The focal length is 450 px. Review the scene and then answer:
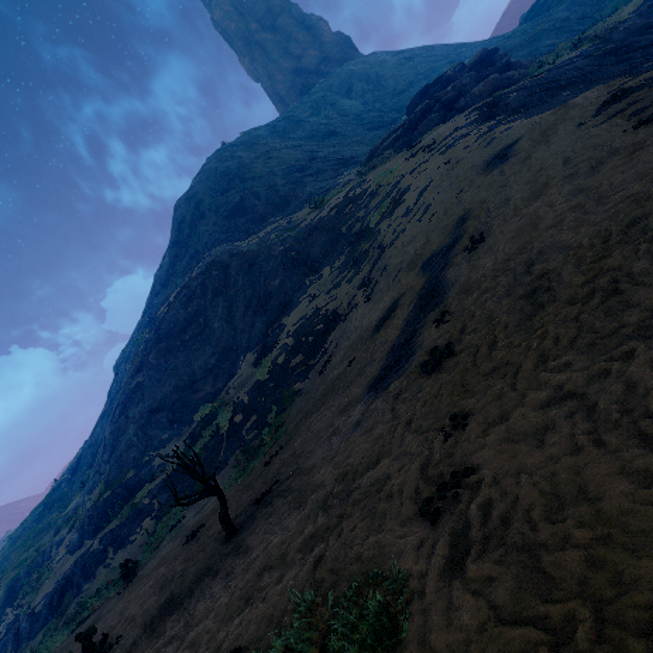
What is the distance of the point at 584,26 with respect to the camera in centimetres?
4286

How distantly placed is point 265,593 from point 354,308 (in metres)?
12.1

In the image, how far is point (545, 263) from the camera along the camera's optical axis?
608 centimetres

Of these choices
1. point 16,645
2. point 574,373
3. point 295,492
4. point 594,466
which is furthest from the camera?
point 16,645

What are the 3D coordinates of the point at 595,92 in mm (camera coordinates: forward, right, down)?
(11353, 6961, -6026)

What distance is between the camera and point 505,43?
49108mm

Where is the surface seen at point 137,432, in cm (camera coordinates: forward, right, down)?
(2721, -1096, 624)

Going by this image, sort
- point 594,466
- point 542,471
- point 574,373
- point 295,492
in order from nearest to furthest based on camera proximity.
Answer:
point 594,466 < point 542,471 < point 574,373 < point 295,492

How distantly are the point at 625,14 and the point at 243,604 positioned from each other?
36.2m

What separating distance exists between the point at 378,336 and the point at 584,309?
7.45 meters

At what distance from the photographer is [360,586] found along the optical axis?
10.6ft

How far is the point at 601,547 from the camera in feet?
6.28

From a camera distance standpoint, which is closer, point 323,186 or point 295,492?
point 295,492

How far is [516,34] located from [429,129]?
33180 mm

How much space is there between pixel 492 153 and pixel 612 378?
1248cm

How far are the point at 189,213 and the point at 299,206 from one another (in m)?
15.1

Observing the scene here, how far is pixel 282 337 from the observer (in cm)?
1958

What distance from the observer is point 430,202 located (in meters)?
15.0

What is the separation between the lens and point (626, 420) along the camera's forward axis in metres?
2.47

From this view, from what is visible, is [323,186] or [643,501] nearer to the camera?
[643,501]

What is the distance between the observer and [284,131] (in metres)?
57.7

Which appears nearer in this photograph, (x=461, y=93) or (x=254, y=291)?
(x=254, y=291)

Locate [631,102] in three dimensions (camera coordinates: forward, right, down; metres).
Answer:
(9.53, 6.66, -4.89)
